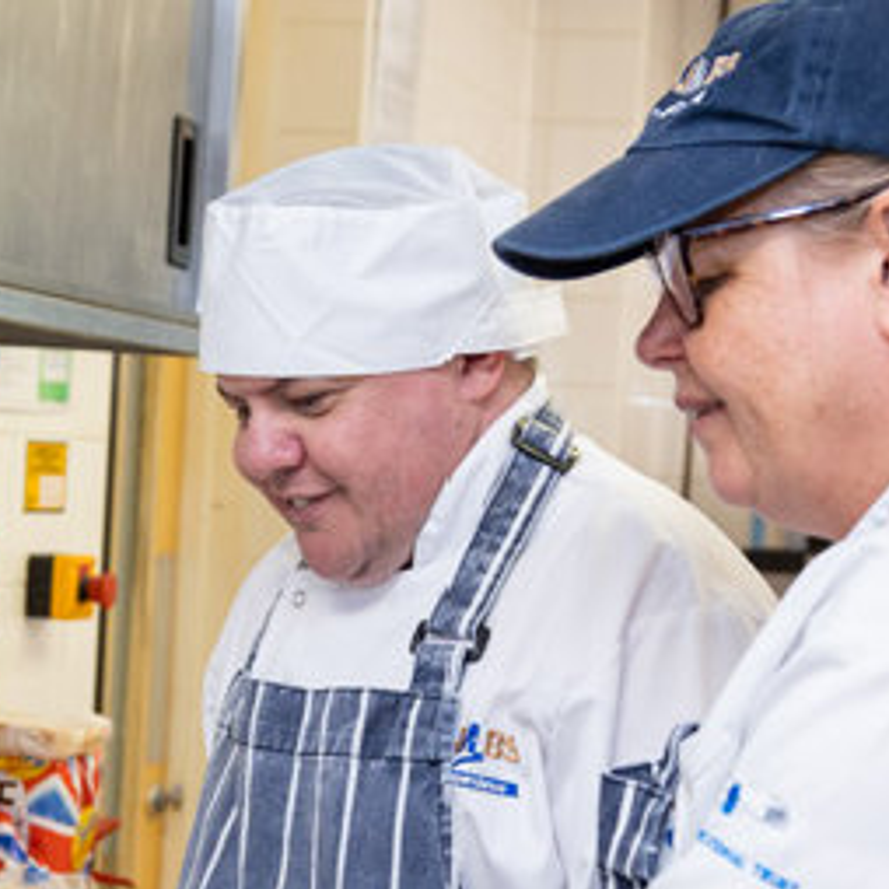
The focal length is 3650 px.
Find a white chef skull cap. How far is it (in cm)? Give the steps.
Pixel: (365, 267)
Endpoints: (201, 281), (554, 288)
Size in the image = sqrt((554 - 201)^2 + (288 - 281)^2) = 353 px
Real size: about 21.4 cm
Distance = focal length * real size / size in the image = 3650 * 21.4 / 353 = 221.3 cm
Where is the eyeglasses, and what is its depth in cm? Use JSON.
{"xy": [733, 225], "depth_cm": 168.5}
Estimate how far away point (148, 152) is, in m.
2.727
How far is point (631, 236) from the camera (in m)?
1.694
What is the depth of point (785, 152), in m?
1.666
